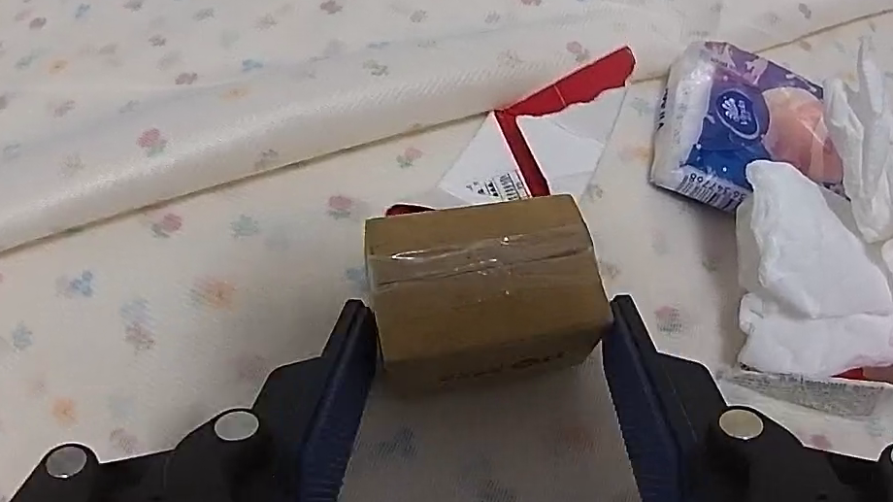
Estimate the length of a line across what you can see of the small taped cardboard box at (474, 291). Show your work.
Physical span ≈ 4.5 cm
Edges: (373, 310), (597, 269)
Span in the image = √((597 - 373)² + (310 - 269)²) = 228 px
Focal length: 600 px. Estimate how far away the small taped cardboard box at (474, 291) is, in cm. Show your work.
Depth = focal length × physical span / span in the image = 600 × 4.5 / 228 = 11.8 cm
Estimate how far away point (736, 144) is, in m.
0.161
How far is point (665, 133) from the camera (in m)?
0.174
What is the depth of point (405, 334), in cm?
10.6
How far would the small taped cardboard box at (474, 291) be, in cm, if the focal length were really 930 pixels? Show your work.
Depth = focal length × physical span / span in the image = 930 × 4.5 / 228 = 18.4 cm
